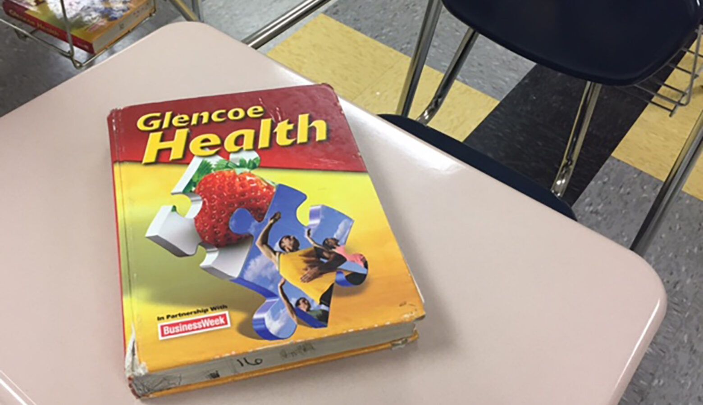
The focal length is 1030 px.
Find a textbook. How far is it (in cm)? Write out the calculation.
Location: (251, 239)
Edge pixels: (144, 105), (341, 354)
Apparent span = sqrt((341 - 144)**2 + (354 - 105)**2) = 318 px
True span ~ 28.1 cm
Depth = focal length * true span / apparent span = 1030 * 28.1 / 318 = 91.0 cm
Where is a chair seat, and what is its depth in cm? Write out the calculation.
Location: (481, 163)
Edge pixels: (383, 114), (574, 215)
Apparent span = sqrt((574 - 383)**2 + (215 - 114)**2) = 216 px
True span ~ 27.5 cm
Depth = focal length * true span / apparent span = 1030 * 27.5 / 216 = 131.1 cm
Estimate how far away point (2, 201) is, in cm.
95.7
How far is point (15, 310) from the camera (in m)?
0.893
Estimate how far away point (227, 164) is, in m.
0.960
